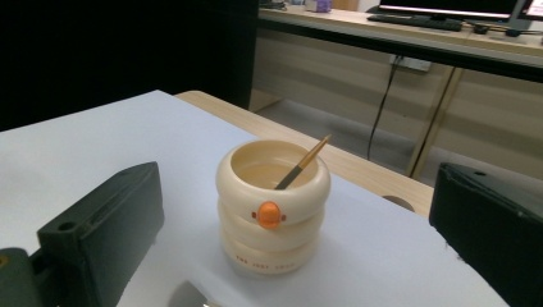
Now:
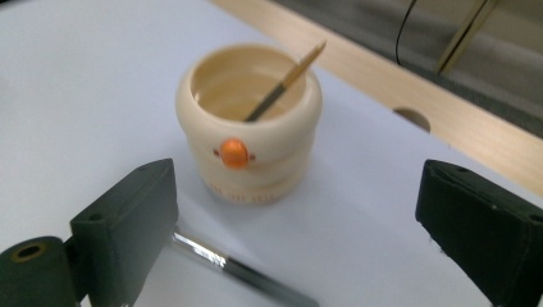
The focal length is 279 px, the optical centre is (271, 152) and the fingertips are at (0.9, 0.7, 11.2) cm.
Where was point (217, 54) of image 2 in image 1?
[247, 145]
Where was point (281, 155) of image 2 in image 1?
[304, 218]
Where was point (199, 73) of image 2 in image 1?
[235, 157]
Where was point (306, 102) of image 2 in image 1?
[319, 179]
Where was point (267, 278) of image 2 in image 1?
out of view
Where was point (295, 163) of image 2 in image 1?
[311, 232]
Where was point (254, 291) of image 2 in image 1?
out of view
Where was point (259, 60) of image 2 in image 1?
[278, 153]
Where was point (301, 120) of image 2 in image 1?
[317, 192]
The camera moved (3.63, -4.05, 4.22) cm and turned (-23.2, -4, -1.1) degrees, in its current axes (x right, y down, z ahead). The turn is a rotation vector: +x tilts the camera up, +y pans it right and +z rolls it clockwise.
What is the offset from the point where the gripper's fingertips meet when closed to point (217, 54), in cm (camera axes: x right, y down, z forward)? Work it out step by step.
Same point in image 1: (247, 145)
Lens distortion: small
With the camera's turn undone = (247, 145) rotated by (23.2, 4, 1.1) degrees = (267, 24)
Disparity in x = 267 - 217 = 50 px
Pixels from centre = 267 - 271 = -4 px
Depth = (focal length * move right - pixels from centre * move ahead) / disparity = (279 * 3.63 - (-4) * 4.22) / 50 = (1012.77 - (-16.88)) / 50 = 1029.65 / 50 = 20.6 cm
Right of the camera = (x - centre x) * depth / focal length = (217 - 271) * 20.6 / 279 = -4.0 cm
Down from the camera = (y - centre y) * depth / focal length = (54 - 152) * 20.6 / 279 = -7.2 cm
From the fingertips = (right, down, depth) - fingertips = (-4.0, -7.2, 20.6) - (0.9, 0.7, 11.2) = (-4.9, -7.9, 9.4) cm
Between the fingers? no
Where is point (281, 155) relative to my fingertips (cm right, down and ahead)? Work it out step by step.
Same point in image 1: (304, 218)
Lens distortion: small
With the camera's turn undone = (304, 218) rotated by (23.2, 4, 1.1) degrees = (323, 104)
Disparity in y = 104 - 155 = -51 px
Pixels from centre = 104 - 152 = -48 px
Depth = (focal length * move down - pixels from centre * move ahead) / disparity = (279 * (-4.05) - (-48) * 4.22) / (-51) = (-1129.95 - (-202.56)) / (-51) = -927.39 / (-51) = 18.2 cm
Right of the camera = (x - centre x) * depth / focal length = (281 - 271) * 18.2 / 279 = 0.7 cm
Down from the camera = (y - centre y) * depth / focal length = (155 - 152) * 18.2 / 279 = 0.2 cm
From the fingertips = (right, down, depth) - fingertips = (0.7, 0.2, 18.2) - (0.9, 0.7, 11.2) = (-0.2, -0.5, 7.0) cm
Between the fingers? no
